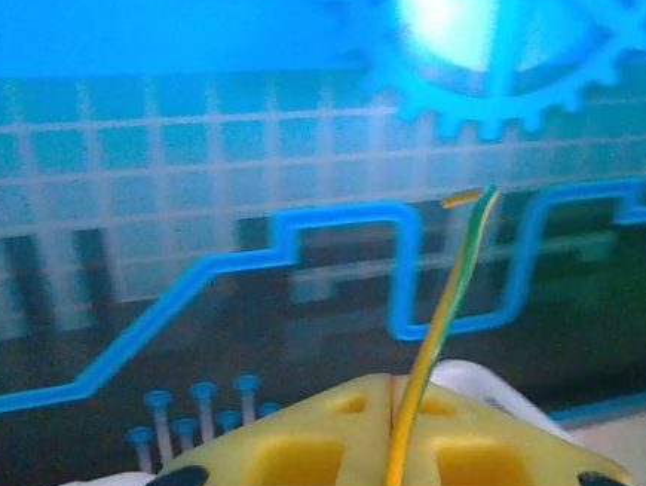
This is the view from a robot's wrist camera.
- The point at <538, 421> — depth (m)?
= 0.507
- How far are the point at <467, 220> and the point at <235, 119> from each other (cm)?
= 21.6
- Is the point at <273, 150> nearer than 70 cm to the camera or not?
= yes
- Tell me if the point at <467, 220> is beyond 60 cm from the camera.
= no
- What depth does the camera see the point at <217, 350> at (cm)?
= 49.3
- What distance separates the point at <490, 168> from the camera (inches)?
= 17.8
